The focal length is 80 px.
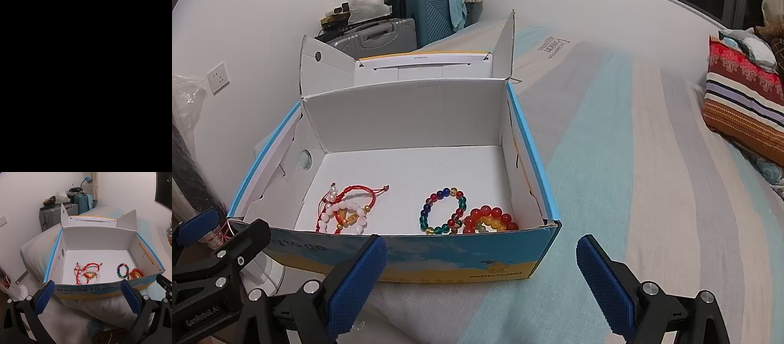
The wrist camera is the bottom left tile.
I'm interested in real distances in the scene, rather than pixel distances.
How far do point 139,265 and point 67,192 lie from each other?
1236 mm

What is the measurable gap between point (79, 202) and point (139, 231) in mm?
813

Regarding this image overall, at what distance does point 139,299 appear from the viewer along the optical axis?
59 mm

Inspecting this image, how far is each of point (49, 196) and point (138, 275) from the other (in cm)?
117.1

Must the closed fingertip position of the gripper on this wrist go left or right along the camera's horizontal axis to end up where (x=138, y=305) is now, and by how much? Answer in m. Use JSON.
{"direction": "right", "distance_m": 0.048}

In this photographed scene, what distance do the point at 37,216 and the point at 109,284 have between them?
3.316ft

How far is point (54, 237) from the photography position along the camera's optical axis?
1.437ft

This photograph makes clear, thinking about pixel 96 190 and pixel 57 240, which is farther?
pixel 96 190

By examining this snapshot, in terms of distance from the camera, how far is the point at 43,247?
385 mm

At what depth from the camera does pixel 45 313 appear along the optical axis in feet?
1.917

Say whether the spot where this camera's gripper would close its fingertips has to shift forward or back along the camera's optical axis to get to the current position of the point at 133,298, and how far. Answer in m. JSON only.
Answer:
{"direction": "back", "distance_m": 0.062}

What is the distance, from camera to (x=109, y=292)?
196mm

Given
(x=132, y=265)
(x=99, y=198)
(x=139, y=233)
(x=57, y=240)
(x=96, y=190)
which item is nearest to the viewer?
(x=57, y=240)

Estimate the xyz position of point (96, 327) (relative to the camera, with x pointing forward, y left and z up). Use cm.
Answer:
(46.3, -7.9, -54.8)

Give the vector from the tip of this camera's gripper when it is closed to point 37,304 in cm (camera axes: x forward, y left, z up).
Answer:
(-7.2, 4.9, -0.8)

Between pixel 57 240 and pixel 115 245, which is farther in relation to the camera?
pixel 115 245

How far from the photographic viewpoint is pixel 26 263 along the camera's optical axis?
0.409 meters

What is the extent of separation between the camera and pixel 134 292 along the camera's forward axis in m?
0.071

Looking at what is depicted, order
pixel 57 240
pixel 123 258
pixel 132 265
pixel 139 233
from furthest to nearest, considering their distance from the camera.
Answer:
pixel 139 233, pixel 123 258, pixel 132 265, pixel 57 240

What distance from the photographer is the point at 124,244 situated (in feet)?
1.220

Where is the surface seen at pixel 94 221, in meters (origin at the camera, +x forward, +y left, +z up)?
(0.514, -0.055, 0.249)

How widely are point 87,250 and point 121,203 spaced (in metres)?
1.207

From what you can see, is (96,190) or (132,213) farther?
(96,190)

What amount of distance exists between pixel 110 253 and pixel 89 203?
1.055 m

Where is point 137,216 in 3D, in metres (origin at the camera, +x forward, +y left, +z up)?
(0.998, -0.828, 0.677)

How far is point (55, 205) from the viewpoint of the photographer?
72.4 cm

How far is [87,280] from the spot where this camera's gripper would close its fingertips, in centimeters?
14.8
